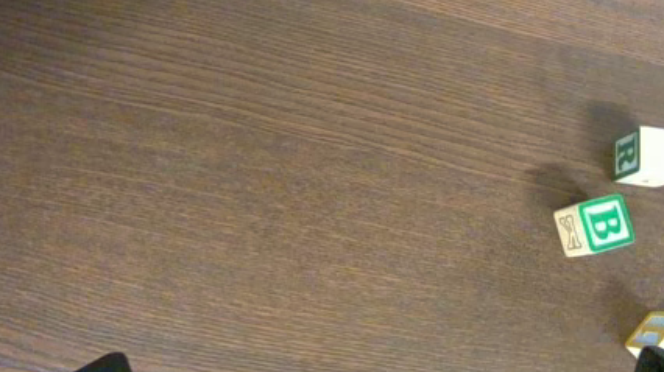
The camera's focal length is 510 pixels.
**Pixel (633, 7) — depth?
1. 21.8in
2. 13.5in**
2

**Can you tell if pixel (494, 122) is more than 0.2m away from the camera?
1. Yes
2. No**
1

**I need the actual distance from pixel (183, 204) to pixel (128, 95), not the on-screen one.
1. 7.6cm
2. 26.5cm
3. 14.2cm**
1

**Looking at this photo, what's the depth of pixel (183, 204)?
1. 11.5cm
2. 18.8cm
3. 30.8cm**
3

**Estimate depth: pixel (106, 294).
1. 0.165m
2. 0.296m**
2

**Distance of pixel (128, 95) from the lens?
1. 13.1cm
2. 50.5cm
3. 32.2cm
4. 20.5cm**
3

